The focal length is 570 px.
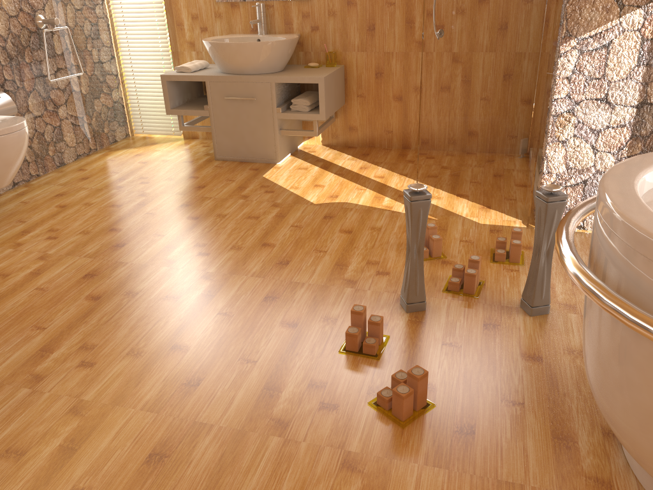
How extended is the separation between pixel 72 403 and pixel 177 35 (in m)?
3.17

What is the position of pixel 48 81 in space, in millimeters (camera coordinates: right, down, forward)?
(-1802, -1057, 3670)

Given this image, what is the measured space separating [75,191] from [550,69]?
2706 millimetres

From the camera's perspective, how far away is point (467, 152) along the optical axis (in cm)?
343

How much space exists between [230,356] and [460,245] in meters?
1.23

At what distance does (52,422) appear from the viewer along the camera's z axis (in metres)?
1.63

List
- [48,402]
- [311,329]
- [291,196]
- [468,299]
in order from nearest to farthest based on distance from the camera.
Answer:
[48,402] → [311,329] → [468,299] → [291,196]

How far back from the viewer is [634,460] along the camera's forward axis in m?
1.40

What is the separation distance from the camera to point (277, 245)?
104 inches

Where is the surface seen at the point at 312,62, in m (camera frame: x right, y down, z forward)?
(-0.10, -1.27, 3.94)

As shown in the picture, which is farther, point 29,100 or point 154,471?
point 29,100

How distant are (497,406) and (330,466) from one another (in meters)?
0.53

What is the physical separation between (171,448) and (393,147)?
9.65 feet

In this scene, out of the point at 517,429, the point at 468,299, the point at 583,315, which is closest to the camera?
the point at 583,315

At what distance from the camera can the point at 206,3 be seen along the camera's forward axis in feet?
13.0

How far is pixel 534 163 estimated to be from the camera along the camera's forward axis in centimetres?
264

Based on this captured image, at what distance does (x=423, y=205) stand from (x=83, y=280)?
147 centimetres

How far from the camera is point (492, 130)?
350 centimetres

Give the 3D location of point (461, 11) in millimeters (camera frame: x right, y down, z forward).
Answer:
(721, -1250, 3023)

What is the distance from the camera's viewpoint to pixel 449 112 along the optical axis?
3.23 metres

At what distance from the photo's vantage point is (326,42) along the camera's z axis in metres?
3.86

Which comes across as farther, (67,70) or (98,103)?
(98,103)

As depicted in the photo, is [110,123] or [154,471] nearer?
[154,471]
